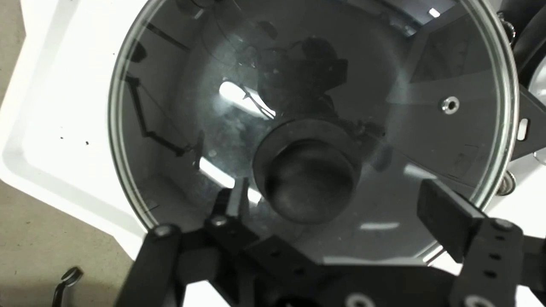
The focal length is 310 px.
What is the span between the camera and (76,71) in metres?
0.303

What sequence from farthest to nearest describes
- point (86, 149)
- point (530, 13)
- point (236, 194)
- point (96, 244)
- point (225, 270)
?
point (96, 244) > point (86, 149) > point (530, 13) > point (236, 194) > point (225, 270)

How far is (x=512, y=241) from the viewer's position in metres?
0.106

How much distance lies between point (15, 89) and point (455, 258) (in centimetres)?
36.3

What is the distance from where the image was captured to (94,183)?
1.153 ft

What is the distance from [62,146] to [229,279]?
0.307 m

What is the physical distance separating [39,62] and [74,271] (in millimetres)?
1309

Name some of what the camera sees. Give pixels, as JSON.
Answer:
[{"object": "lid", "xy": [409, 140]}]

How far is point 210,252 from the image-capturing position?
0.111 meters

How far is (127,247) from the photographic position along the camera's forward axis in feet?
1.254

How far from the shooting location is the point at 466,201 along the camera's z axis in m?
0.133

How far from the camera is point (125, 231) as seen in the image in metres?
0.355

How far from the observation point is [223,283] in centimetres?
11.4

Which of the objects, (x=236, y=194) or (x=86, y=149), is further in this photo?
(x=86, y=149)

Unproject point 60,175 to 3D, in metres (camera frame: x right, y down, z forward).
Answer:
(-0.236, 0.024, 0.348)

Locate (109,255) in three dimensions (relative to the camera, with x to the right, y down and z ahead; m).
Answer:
(-0.669, 0.415, 1.281)

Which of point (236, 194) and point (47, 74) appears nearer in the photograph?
point (236, 194)
